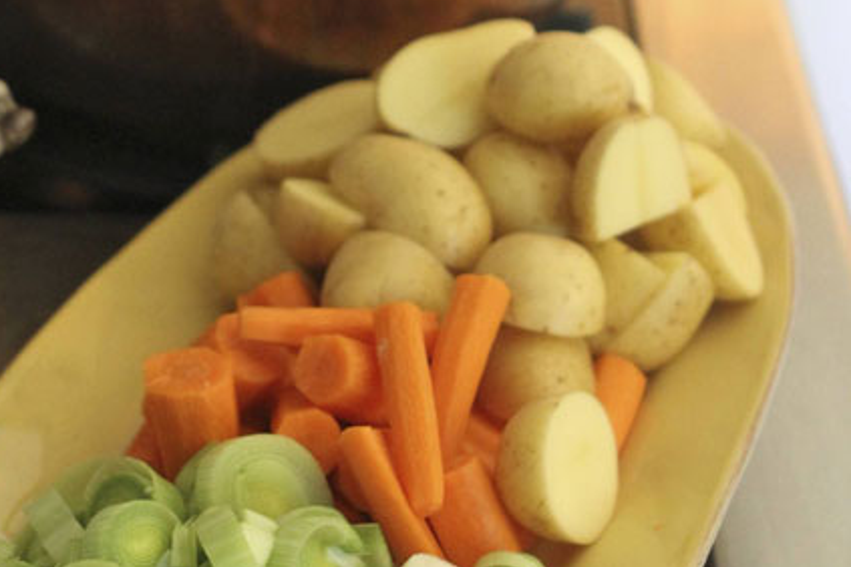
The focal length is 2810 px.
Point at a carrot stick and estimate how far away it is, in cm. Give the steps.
Position in the image: (409, 405)
Opposite edges: (393, 302), (427, 515)
Size in pixels = sqrt((427 - 393)^2 + (515 - 302)^2) = 216 px
Real size: about 6.3 cm
Depth = focal length * real size / size in pixels = 2810 * 6.3 / 216 = 82.0 cm
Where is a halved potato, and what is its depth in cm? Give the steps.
Position in the image: (413, 194)
Opposite edges: (341, 149), (487, 240)
Size in pixels = sqrt((487 - 341)^2 + (240 - 149)^2) = 172 px
Real size: about 5.4 cm
Depth = focal length * real size / size in pixels = 2810 * 5.4 / 172 = 88.2 cm
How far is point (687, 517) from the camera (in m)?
0.805
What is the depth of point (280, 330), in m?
0.854
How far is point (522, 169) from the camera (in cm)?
88.8
